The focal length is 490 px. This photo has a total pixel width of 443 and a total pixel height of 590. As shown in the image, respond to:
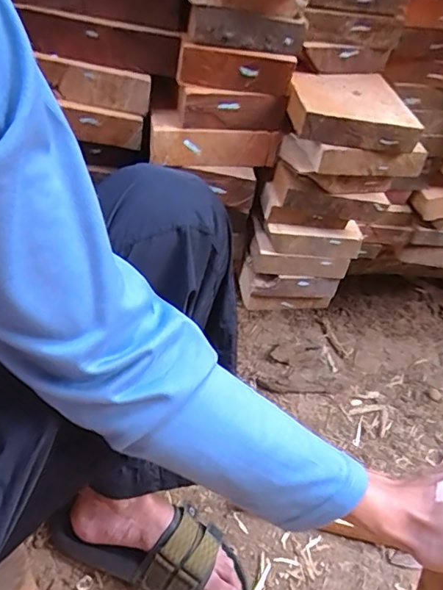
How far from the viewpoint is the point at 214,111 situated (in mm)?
541

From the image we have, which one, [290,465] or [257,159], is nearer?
[290,465]

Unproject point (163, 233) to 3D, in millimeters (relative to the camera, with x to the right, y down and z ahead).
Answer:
(-45, -47, 379)

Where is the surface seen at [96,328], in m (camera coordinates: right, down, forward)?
(-0.078, 0.021, 0.305)

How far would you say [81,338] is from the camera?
303mm

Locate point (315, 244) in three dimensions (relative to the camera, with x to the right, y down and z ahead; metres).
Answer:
(0.116, -0.063, 0.614)

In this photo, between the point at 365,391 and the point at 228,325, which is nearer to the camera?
the point at 228,325

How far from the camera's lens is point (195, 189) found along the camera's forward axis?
0.407m

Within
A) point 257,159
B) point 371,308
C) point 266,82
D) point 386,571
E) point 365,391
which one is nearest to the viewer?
point 266,82

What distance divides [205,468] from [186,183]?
0.225 m

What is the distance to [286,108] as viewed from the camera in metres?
0.561

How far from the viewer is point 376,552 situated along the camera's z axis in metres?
0.697

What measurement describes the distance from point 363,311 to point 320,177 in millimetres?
533

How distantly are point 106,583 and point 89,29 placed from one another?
2.117ft

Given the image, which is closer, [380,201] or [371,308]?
[380,201]

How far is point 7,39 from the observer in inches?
9.31

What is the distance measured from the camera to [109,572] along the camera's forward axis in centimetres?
62.0

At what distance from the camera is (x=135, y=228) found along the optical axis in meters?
0.379

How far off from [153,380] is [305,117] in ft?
1.052

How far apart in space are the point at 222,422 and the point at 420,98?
0.520 metres

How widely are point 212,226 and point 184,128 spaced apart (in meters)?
0.199

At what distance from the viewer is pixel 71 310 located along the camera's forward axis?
296mm

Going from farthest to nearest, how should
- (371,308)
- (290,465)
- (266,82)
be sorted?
(371,308) → (266,82) → (290,465)
